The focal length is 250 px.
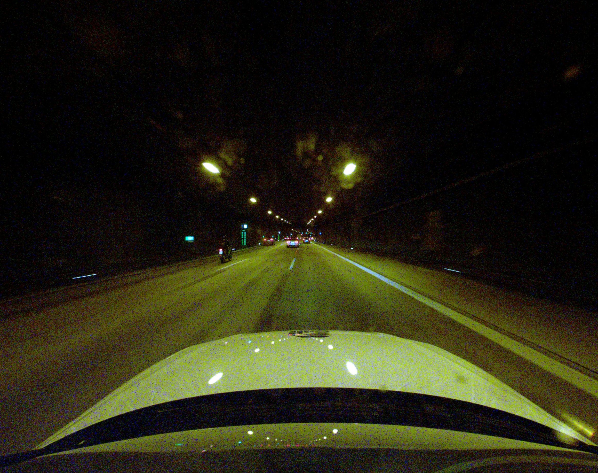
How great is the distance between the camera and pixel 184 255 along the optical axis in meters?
19.9

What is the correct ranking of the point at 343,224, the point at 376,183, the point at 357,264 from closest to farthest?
1. the point at 357,264
2. the point at 376,183
3. the point at 343,224

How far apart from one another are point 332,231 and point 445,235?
148 feet

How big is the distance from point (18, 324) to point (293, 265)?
10.3 m

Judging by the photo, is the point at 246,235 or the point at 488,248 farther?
the point at 246,235

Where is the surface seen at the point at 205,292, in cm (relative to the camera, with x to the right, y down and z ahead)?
(-269, 158, 731)

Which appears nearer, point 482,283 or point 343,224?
point 482,283

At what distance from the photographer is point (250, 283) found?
28.2 ft

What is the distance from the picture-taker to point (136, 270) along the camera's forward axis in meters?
12.7

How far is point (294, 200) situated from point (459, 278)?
16864 millimetres

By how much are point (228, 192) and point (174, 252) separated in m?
6.46

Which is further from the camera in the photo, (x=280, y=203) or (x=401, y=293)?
(x=280, y=203)

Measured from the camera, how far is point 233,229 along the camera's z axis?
111 feet

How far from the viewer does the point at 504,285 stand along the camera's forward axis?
699 centimetres

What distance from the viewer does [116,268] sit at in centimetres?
1240

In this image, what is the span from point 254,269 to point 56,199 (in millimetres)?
8082

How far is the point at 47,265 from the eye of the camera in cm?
943

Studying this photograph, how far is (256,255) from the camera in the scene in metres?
22.1

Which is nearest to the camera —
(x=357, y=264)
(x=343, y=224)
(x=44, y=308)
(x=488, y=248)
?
(x=44, y=308)

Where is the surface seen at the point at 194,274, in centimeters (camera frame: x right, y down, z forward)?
(-455, 163, 1103)

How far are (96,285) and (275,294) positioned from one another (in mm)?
6642

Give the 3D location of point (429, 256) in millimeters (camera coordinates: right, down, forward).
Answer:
(7000, 1066, 13246)

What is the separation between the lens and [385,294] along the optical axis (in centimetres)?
667
